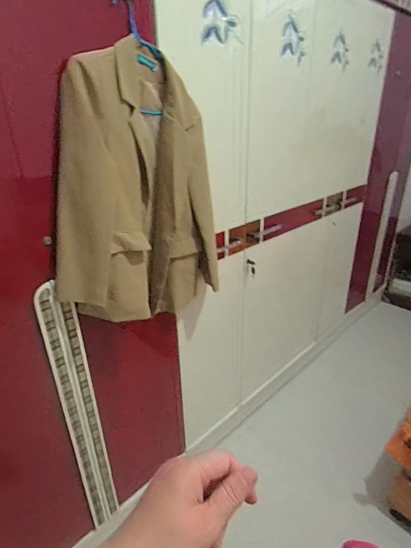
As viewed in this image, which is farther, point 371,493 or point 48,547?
point 371,493

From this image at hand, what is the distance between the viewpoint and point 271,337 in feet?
7.550

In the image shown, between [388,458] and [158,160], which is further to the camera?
[388,458]

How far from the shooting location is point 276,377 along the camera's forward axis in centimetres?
237.3

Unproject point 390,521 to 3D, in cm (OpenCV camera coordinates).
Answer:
(74.8, 100.4, 137.0)

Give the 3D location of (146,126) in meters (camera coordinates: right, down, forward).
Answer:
(-0.165, -0.410, 0.939)

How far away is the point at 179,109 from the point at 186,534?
94.8 cm

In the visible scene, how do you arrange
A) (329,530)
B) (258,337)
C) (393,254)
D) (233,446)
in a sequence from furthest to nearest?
1. (393,254)
2. (258,337)
3. (233,446)
4. (329,530)

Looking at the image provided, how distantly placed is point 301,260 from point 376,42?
1.143 m

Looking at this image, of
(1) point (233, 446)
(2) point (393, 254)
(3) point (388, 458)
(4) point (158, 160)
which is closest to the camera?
(4) point (158, 160)

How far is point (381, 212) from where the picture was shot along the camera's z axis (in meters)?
2.331

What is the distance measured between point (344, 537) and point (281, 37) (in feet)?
6.560

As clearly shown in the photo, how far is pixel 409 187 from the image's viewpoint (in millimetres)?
2484

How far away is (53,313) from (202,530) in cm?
77.0

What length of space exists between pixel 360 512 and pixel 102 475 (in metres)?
1.091

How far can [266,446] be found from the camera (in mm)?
1695

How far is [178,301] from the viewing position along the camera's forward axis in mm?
1203

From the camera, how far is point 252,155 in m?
1.285

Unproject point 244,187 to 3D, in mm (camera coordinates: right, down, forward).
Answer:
(154, -338, 1323)

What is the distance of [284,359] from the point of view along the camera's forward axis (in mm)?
2363

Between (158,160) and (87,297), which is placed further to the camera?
(158,160)

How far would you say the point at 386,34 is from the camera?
5.163 feet

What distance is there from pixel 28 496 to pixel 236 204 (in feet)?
4.176
